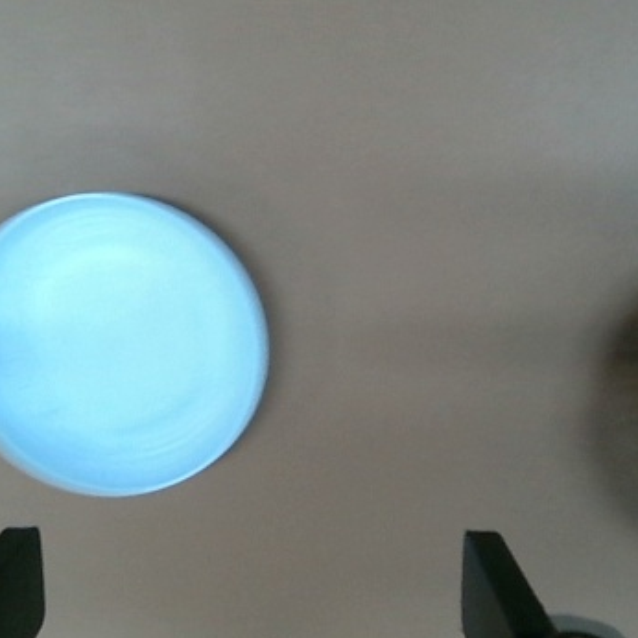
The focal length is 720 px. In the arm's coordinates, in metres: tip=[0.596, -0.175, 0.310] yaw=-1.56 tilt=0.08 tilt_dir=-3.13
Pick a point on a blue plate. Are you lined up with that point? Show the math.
Blue plate: at (109, 329)
Where the gripper would land: (281, 314)
Offset right in the picture ≈ -0.113 m
Offset up in the picture ≈ -0.008 m
Picture right, in the arm's axes = (cos(yaw), sin(yaw)) = (cos(-1.56), sin(-1.56)) = (0.011, -1.000)
Picture up, in the arm's axes = (-sin(yaw), cos(yaw)) = (1.000, 0.011)
Move = offset right × picture right + offset up × picture up = -0.113 × (0.011, -1.000) + (-0.008) × (1.000, 0.011) = (-0.009, 0.113) m
Target = tip + move = (0.596, -0.175) + (-0.009, 0.113) = (0.587, -0.062) m
Length of the move = √((-0.009)² + 0.113²) = 0.113 m
Lined up (within 0.02 m)? 0.113 ≥ 0.02, so no
